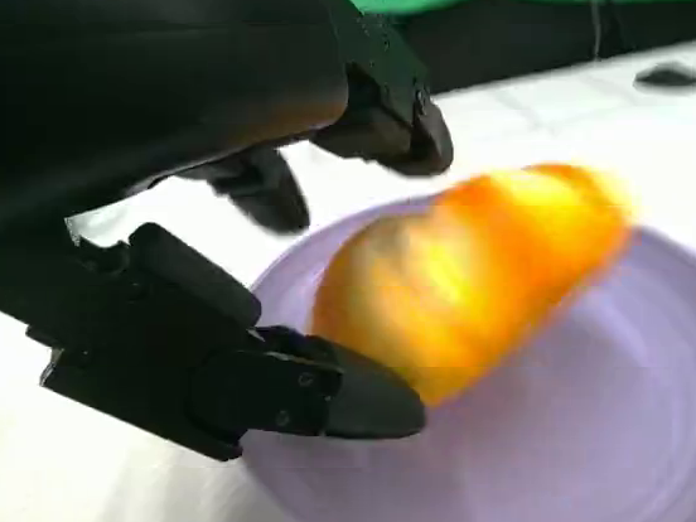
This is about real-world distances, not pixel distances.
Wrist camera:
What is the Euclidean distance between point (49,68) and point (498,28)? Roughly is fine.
19in
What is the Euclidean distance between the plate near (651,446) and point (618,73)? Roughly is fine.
16in
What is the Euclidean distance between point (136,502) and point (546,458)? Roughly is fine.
6in
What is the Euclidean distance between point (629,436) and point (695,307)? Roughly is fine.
3in
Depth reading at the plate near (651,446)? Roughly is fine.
6in
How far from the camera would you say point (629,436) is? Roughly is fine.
7in
